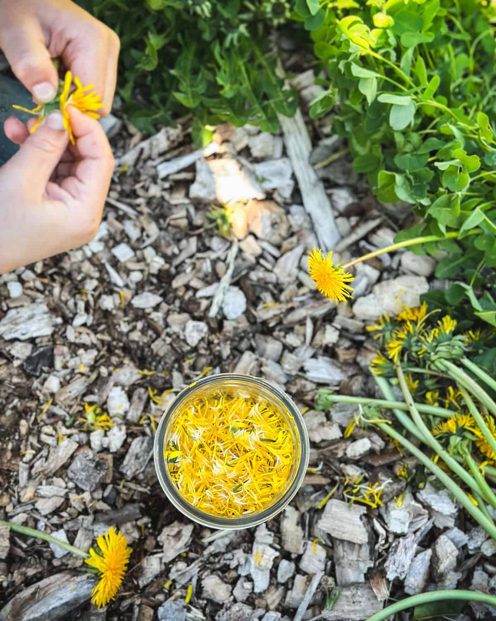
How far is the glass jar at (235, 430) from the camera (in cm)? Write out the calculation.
Edges: (153, 451), (309, 451)
Actual size ≈ 8.6 cm
Size in the image = 309 - 153 = 156 px
Focal length ≈ 520 px
Distance from the camera = focal length × actual size / size in the image = 520 × 8.6 / 156 = 28.7 cm
